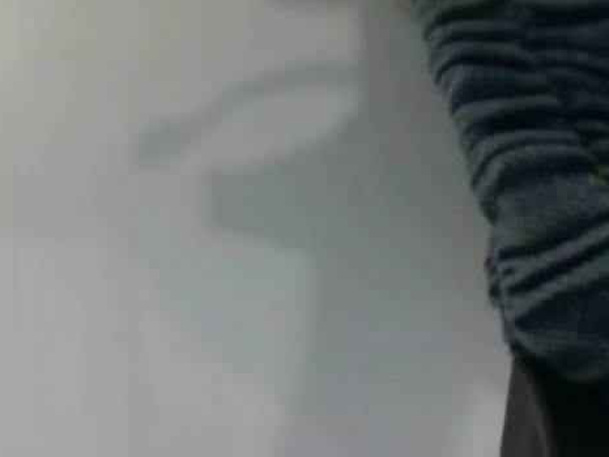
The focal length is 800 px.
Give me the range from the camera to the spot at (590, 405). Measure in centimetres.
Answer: 11.1 centimetres
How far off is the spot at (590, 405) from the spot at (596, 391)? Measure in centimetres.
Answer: 0.7 centimetres
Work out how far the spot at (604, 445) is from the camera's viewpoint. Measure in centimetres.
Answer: 10.1 centimetres
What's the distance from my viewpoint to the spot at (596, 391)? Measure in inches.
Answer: 4.6 inches
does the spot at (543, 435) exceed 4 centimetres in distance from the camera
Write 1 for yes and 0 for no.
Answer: 1
